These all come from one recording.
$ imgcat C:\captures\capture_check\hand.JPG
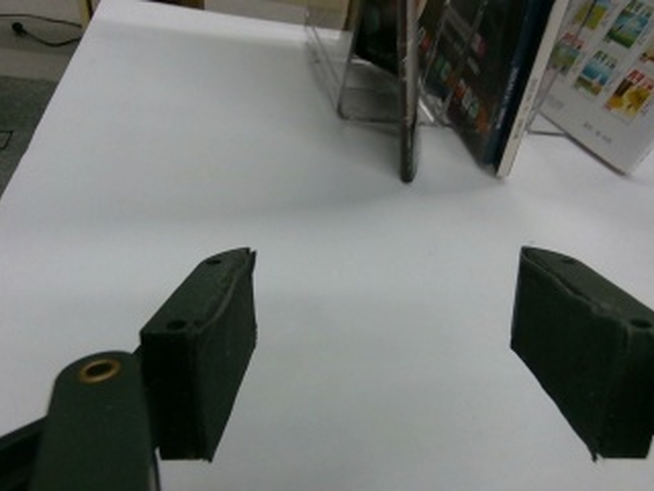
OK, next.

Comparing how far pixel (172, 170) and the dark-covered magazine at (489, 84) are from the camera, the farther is the dark-covered magazine at (489, 84).
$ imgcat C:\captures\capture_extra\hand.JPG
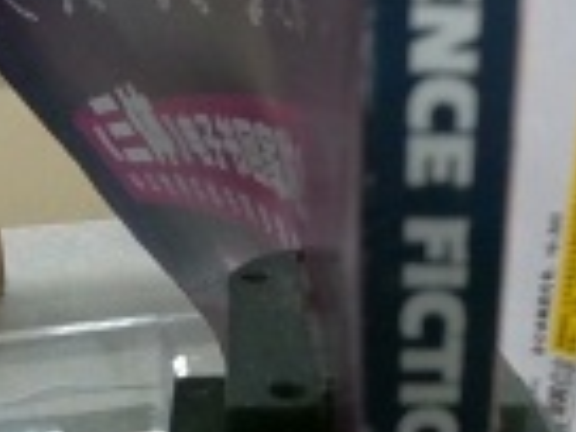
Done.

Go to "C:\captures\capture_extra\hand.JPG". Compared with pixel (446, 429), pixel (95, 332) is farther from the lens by 19.3cm.
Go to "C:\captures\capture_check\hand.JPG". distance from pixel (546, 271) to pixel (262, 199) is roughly 16.8cm
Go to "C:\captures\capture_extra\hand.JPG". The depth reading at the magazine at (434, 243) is 5.3cm.
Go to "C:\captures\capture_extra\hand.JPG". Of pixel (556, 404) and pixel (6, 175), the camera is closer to pixel (556, 404).
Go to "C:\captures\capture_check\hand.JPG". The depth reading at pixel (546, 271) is 8.8cm.
